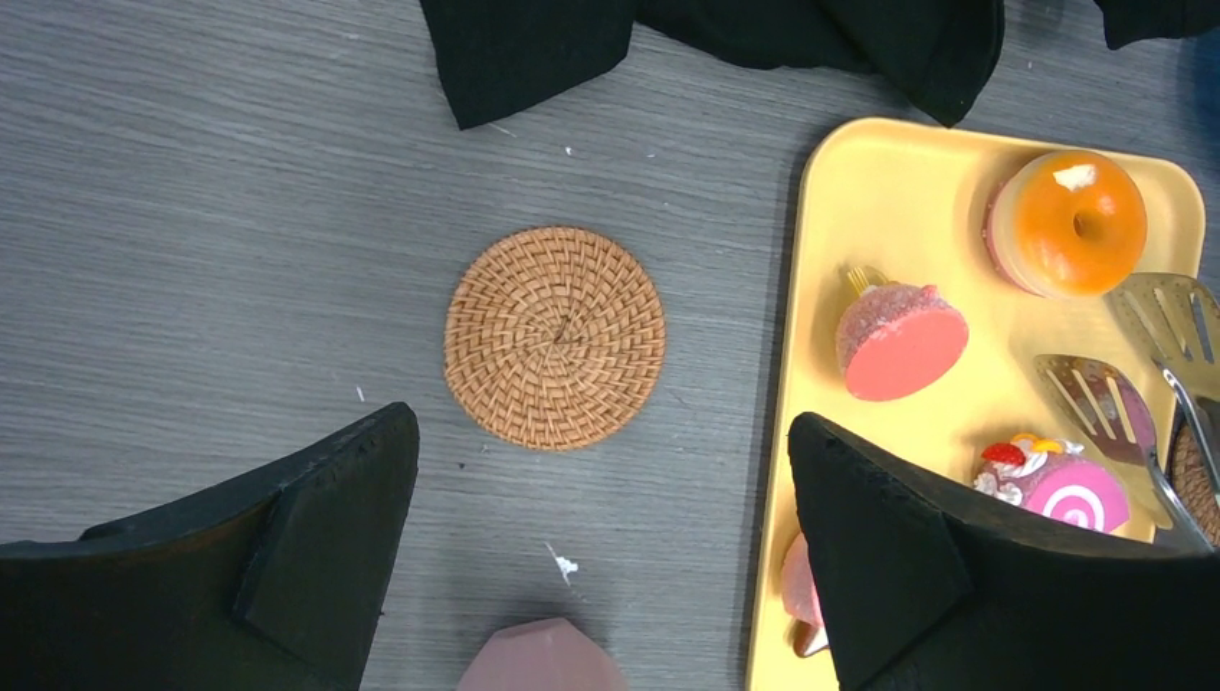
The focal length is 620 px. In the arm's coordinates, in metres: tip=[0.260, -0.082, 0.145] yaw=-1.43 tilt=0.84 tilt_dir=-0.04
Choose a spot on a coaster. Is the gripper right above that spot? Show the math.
Coaster: at (557, 320)
Where the gripper would land: (547, 377)
Error right in the picture ≈ 0.005 m
Error up in the picture ≈ 0.026 m
Picture right, in the arm's axes = (cos(yaw), sin(yaw)) = (cos(-1.43), sin(-1.43)) = (0.140, -0.990)
Picture up, in the arm's axes = (-sin(yaw), cos(yaw)) = (0.990, 0.140)
Move = error right * picture right + error up * picture up = 0.005 * (0.140, -0.990) + 0.026 * (0.990, 0.140) = (0.026, -0.001) m
New position = tip + move = (0.260, -0.082) + (0.026, -0.001) = (0.286, -0.083) m
Distance to move = sqrt(0.026^2 + (-0.001)^2) = 0.026 m
Lined up (within 0.02 m)? 0.026 >= 0.02, so no
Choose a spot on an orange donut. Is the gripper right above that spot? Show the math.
Orange donut: at (1065, 233)
Where the gripper would land: (547, 377)
Error right in the picture ≈ 0.230 m
Error up in the picture ≈ 0.064 m
Picture right, in the arm's axes = (cos(yaw), sin(yaw)) = (cos(-1.43), sin(-1.43)) = (0.140, -0.990)
Picture up, in the arm's axes = (-sin(yaw), cos(yaw)) = (0.990, 0.140)
Move = error right * picture right + error up * picture up = 0.230 * (0.140, -0.990) + 0.064 * (0.990, 0.140) = (0.096, -0.219) m
New position = tip + move = (0.260, -0.082) + (0.096, -0.219) = (0.356, -0.301) m
Distance to move = sqrt(0.096^2 + (-0.219)^2) = 0.239 m
Lined up (within 0.02 m)? 0.239 >= 0.02, so no
